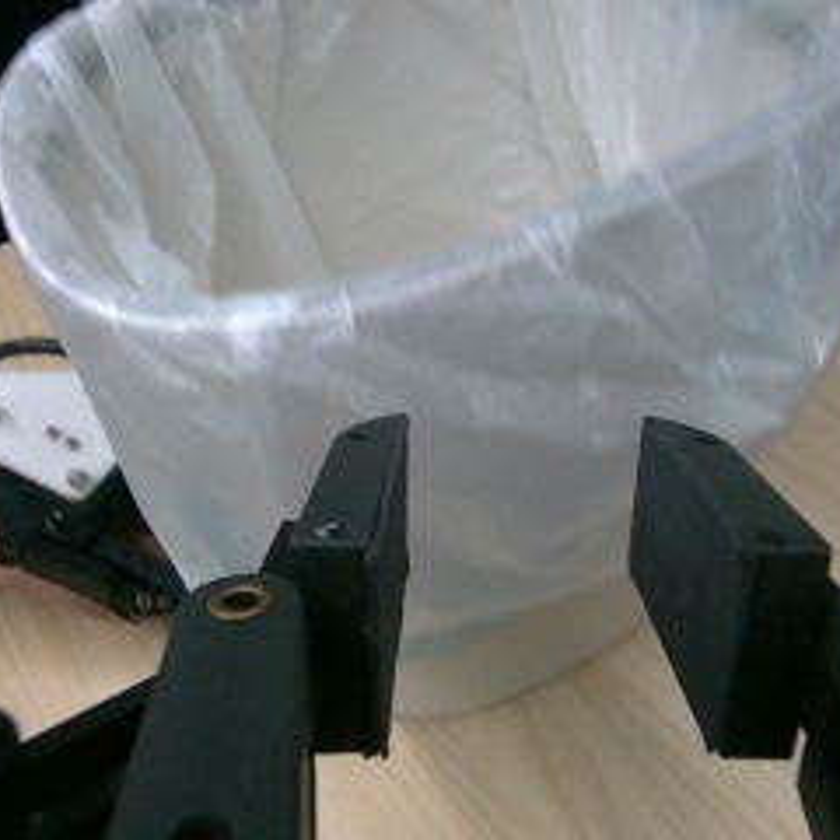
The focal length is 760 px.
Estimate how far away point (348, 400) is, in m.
0.134
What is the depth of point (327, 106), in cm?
28.5
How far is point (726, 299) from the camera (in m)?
0.144
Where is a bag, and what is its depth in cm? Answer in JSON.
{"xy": [614, 208], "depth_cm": 13.6}
